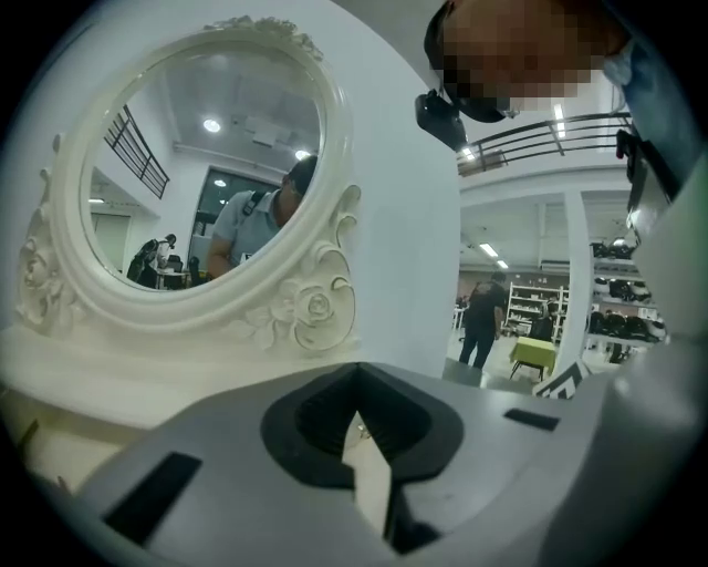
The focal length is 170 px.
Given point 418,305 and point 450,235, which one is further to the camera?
point 450,235

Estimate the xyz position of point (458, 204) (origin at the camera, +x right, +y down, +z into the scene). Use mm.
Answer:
(462, -345, 634)

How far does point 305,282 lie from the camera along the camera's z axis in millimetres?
247

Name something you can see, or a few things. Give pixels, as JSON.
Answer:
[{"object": "ornate white oval mirror", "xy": [187, 178]}]

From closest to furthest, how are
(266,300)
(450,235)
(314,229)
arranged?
1. (266,300)
2. (314,229)
3. (450,235)

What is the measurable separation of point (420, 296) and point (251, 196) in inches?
18.05

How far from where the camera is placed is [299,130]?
24.3cm

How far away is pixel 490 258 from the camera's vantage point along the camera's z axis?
4038 mm

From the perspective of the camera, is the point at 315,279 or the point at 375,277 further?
the point at 375,277

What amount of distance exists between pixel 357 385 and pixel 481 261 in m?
5.465

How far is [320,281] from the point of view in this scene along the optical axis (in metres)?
0.261

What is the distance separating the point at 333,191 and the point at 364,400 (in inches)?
11.10

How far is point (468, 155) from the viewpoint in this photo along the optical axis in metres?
2.188

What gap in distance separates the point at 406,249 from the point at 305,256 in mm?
260

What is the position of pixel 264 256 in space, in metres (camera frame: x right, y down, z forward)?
(-0.123, -0.035, 0.211)

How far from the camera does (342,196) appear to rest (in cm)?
26.4

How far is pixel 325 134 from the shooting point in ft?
0.840

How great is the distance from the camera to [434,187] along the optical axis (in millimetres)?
487
